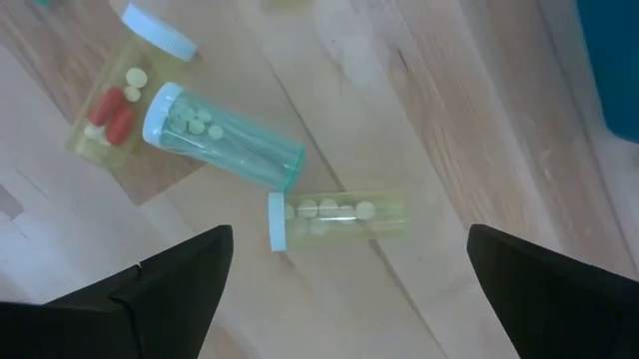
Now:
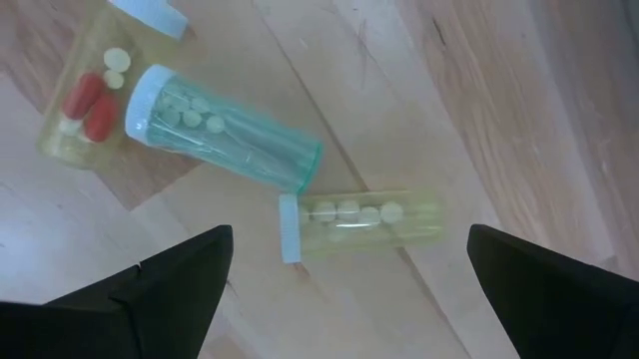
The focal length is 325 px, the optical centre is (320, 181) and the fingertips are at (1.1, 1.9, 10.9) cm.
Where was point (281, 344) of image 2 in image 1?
[267, 330]
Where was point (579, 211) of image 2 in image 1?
[529, 213]
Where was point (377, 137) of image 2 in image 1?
[352, 144]
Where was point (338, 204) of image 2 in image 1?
[320, 202]
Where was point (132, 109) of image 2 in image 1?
[149, 117]
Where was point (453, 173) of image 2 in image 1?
[417, 176]
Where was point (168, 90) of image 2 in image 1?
[178, 103]
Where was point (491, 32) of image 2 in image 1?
[445, 59]
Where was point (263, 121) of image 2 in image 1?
[255, 129]
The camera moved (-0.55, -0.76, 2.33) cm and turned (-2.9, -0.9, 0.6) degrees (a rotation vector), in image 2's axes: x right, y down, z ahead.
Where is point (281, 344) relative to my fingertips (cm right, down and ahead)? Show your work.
Match in image 1: (267, 330)
Lens distortion: small
Without the rotation = (267, 330) rotated by (2.9, 0.9, -0.6) degrees = (275, 311)
Disparity in y = 311 - 344 = -33 px
Pixels from centre = 311 - 181 = 130 px
Depth = (focal length * move down - pixels from centre * move ahead) / disparity = (325 * (-0.76) - 130 * 2.33) / (-33) = (-247 - 302.9) / (-33) = -549.9 / (-33) = 16.7 cm
Right of the camera = (x - centre x) * depth / focal length = (281 - 320) * 16.7 / 325 = -2.0 cm
Down from the camera = (y - centre y) * depth / focal length = (344 - 181) * 16.7 / 325 = 8.4 cm
Offset = (right, down, depth) - fingertips = (-2.0, 8.4, 16.7) - (1.1, 1.9, 10.9) = (-3.1, 6.5, 5.8) cm
Between the fingers? no
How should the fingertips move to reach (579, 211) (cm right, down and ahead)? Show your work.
Match in image 1: (529, 213)
Lens distortion: small
Without the rotation = (529, 213) rotated by (2.9, 0.9, -0.6) degrees = (536, 194)
Disparity in x = 536 - 579 = -43 px
Pixels from centre = 536 - 320 = 216 px
Depth = (focal length * move right - pixels from centre * move ahead) / disparity = (325 * (-0.55) - 216 * 2.33) / (-43) = (-178.75 - 503.28) / (-43) = -682.03 / (-43) = 15.9 cm
Right of the camera ~ 12.9 cm
Down from the camera ~ 1.5 cm
Offset = (right, down, depth) - fingertips = (12.9, 1.5, 15.9) - (1.1, 1.9, 10.9) = (11.8, -0.4, 5.0) cm
Between the fingers? no
